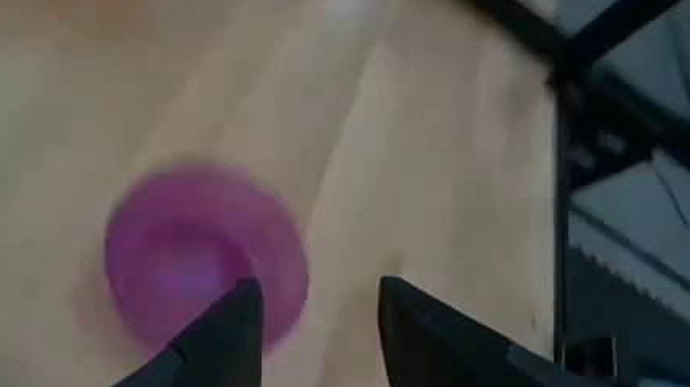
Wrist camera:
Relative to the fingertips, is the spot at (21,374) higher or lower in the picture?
Lower
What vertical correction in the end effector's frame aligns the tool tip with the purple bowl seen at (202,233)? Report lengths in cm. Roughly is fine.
Down 7 cm
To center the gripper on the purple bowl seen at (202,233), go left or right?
Left
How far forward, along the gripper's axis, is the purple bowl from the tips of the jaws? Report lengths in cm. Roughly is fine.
Approx. 21 cm
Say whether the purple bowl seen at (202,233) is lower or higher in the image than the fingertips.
Higher
